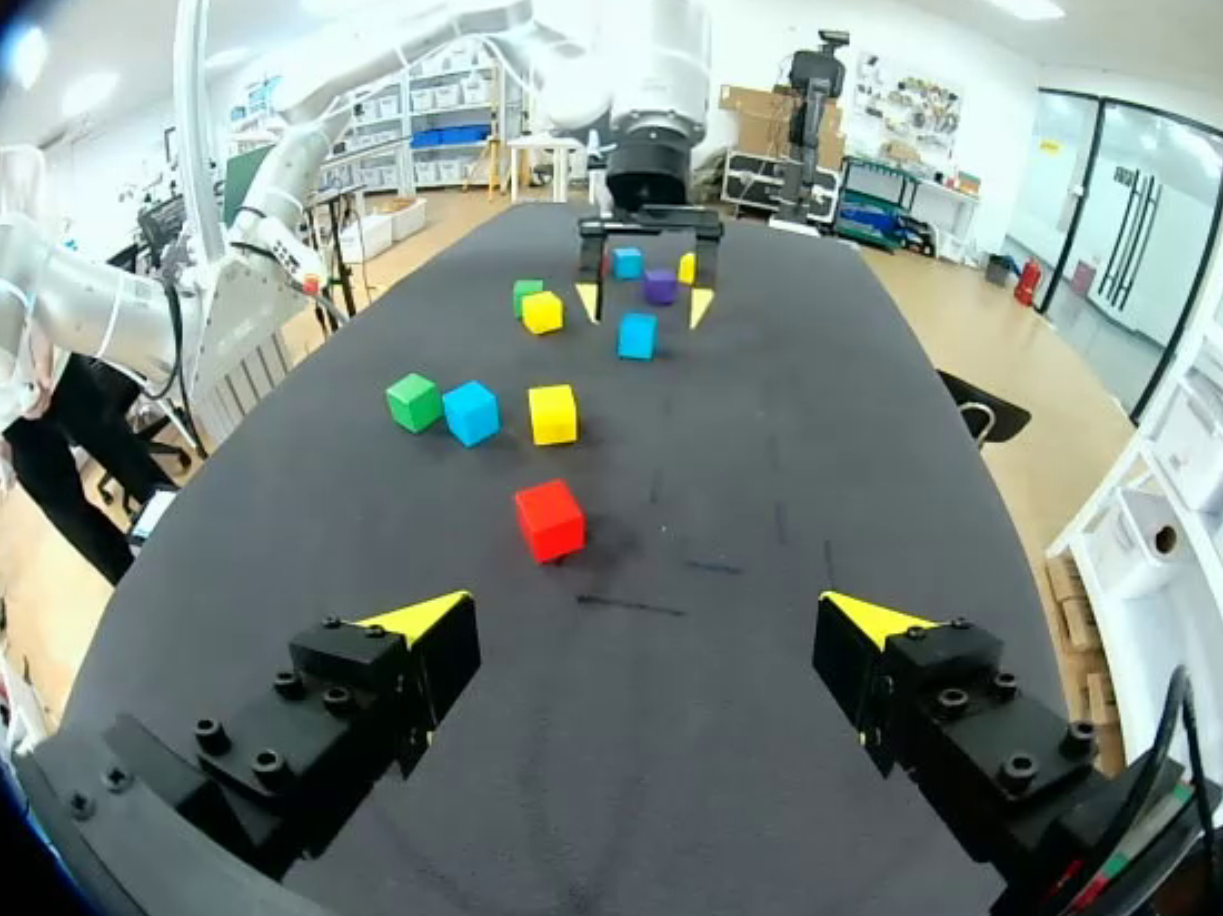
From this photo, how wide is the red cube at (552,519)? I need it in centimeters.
3.3 cm.
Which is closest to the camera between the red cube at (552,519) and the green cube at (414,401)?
The red cube.
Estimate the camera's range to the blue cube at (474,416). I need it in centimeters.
30.9 cm.
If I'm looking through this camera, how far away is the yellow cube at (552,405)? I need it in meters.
0.317 m.
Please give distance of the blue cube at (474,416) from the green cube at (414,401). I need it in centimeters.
5.2 cm.
